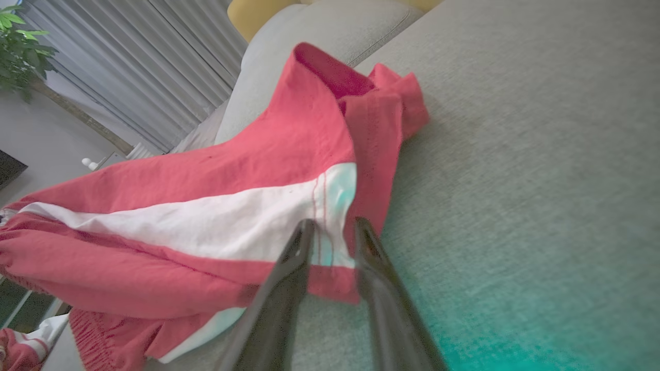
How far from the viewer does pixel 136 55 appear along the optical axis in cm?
288.2

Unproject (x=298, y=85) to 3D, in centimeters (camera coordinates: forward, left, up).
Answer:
(13.5, 1.7, 6.5)

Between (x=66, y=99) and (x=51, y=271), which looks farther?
(x=66, y=99)

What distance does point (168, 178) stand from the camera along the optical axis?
16.2 centimetres

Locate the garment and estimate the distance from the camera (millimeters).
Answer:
[206, 180], 144 millimeters

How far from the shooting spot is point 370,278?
0.074 metres

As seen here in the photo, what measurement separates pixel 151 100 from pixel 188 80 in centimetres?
55.6

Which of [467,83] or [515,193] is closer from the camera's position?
[515,193]

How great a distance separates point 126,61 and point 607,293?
414.2 centimetres

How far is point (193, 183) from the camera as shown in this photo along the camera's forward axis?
0.148m

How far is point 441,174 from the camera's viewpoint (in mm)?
125

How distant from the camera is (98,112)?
300.8 cm

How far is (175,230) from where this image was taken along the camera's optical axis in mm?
129

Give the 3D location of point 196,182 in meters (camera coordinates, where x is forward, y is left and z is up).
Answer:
(0.147, 0.078, 0.014)

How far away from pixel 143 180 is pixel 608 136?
0.819 feet

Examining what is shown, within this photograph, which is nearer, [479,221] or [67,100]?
[479,221]

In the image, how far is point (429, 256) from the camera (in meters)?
0.105

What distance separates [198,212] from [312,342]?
0.278ft
